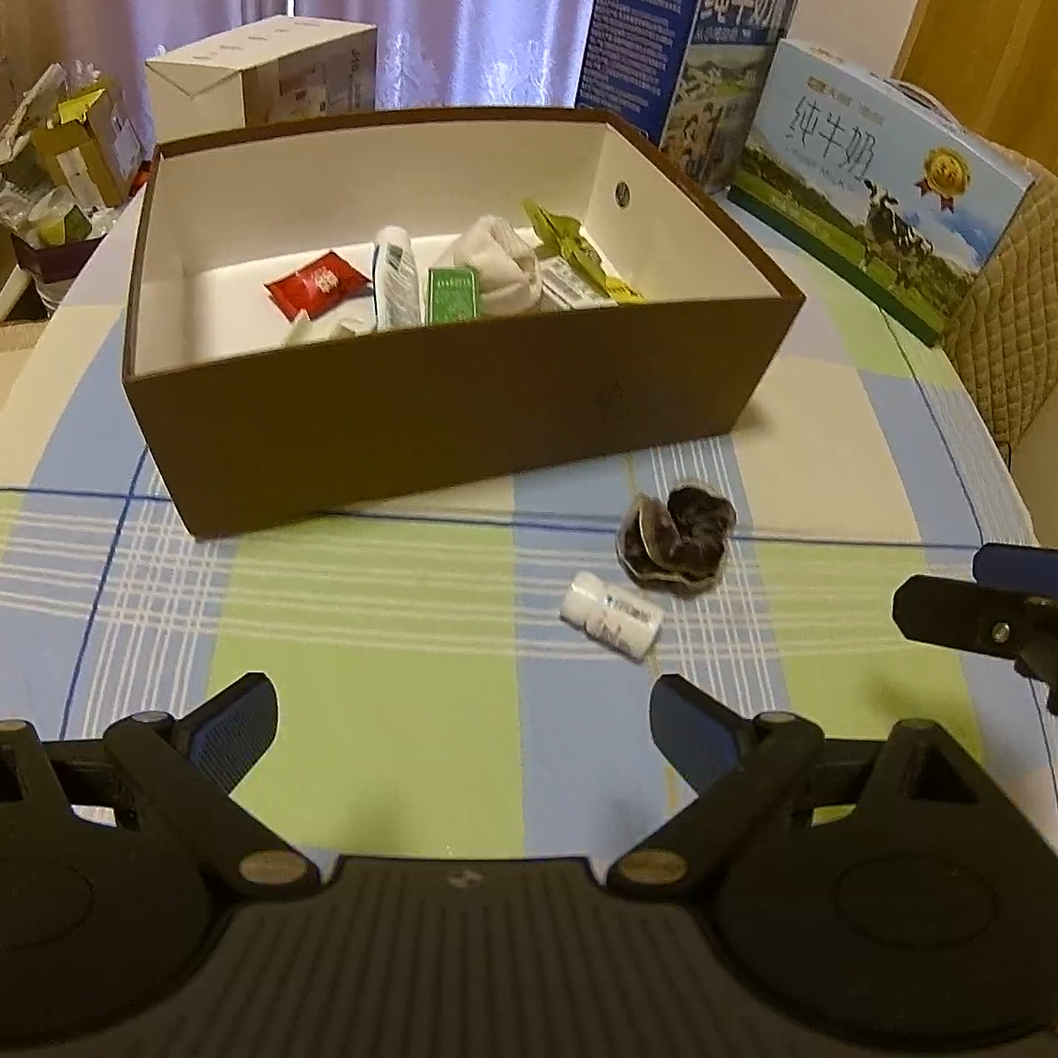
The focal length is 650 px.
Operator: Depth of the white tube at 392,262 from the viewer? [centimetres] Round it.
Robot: ~41 centimetres
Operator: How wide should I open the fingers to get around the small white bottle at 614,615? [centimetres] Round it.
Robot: ~3 centimetres
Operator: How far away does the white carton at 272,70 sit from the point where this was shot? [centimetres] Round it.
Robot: ~41 centimetres
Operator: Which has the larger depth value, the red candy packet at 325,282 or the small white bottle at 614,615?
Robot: the red candy packet
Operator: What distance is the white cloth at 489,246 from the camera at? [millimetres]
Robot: ~371 millimetres
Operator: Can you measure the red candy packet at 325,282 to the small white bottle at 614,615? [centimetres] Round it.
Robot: ~29 centimetres
